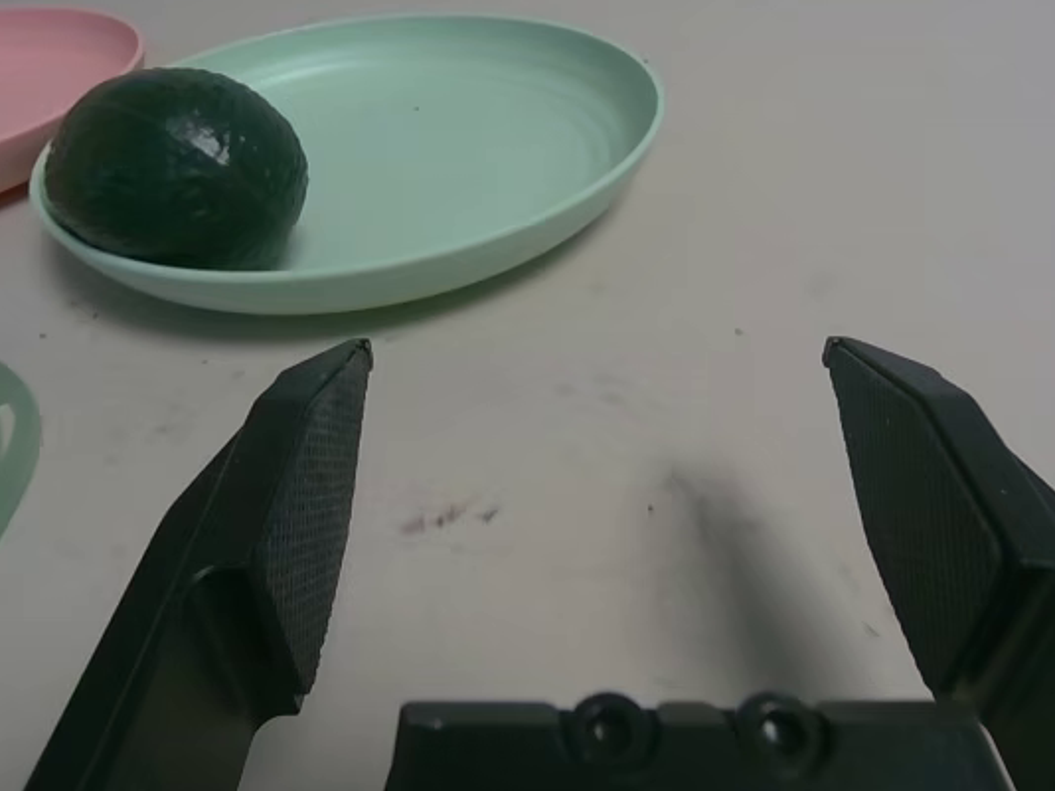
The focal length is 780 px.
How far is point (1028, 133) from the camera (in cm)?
25.2
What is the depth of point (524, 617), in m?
0.134
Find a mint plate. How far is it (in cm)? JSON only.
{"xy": [486, 123], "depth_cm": 26.3}
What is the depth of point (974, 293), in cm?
19.2
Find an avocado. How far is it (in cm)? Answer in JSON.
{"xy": [172, 169], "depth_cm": 17.2}
